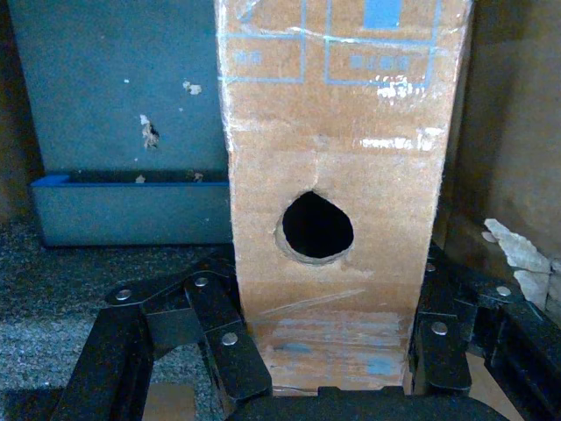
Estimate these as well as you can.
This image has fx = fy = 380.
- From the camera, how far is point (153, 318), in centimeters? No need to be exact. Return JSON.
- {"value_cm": 11}
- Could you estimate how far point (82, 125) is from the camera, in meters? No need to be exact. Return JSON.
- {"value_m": 0.23}
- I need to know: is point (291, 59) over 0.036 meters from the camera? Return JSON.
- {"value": true}
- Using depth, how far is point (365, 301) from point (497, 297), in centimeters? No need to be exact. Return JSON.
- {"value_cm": 4}
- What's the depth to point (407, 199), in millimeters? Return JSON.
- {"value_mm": 93}
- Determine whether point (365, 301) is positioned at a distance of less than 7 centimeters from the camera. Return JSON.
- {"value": false}
